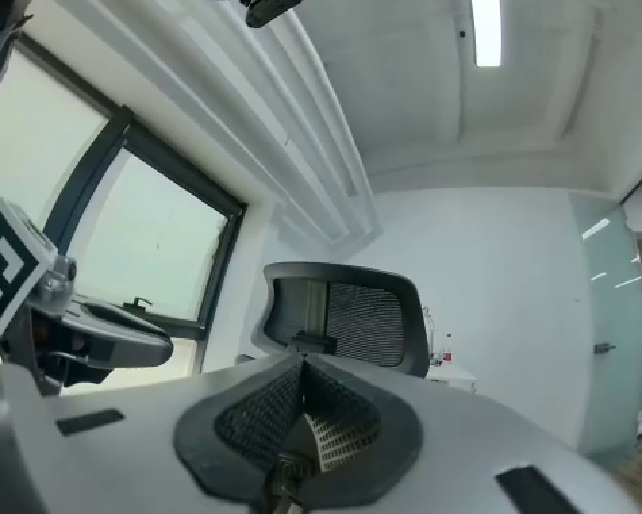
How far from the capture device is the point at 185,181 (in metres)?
1.002

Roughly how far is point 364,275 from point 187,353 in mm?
1238

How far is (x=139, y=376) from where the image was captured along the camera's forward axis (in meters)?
0.731

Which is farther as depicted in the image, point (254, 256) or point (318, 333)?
point (254, 256)

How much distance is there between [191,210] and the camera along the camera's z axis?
1.049 m

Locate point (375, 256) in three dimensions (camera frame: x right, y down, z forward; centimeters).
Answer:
(51.4, -0.7, 190.9)

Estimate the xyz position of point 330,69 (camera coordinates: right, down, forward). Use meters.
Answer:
(0.117, -1.834, 1.587)

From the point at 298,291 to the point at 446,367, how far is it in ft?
4.853

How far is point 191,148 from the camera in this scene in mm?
899

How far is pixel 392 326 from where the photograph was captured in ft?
0.987

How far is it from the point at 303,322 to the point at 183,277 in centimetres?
100.5

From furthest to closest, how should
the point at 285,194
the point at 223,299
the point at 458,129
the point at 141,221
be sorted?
the point at 458,129, the point at 285,194, the point at 223,299, the point at 141,221

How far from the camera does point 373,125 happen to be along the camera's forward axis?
6.977 ft

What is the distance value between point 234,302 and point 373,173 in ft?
6.868

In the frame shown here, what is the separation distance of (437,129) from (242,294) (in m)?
2.604

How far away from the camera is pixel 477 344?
1268 millimetres

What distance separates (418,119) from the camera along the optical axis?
1927 mm

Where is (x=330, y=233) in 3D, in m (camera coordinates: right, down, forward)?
(0.097, -0.241, 2.061)

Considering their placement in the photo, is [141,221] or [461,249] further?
[461,249]

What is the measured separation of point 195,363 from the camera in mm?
995

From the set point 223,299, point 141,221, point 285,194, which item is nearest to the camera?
point 141,221

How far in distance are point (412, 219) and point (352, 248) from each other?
663mm

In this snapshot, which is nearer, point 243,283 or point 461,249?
point 243,283
